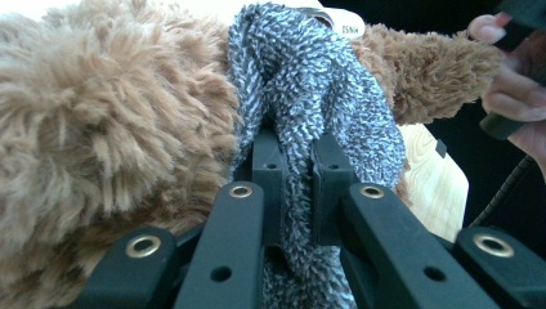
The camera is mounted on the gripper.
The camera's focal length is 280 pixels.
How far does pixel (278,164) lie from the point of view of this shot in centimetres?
8.6 cm.
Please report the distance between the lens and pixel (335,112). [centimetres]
10.8 cm.
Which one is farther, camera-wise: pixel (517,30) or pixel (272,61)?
Pixel (517,30).
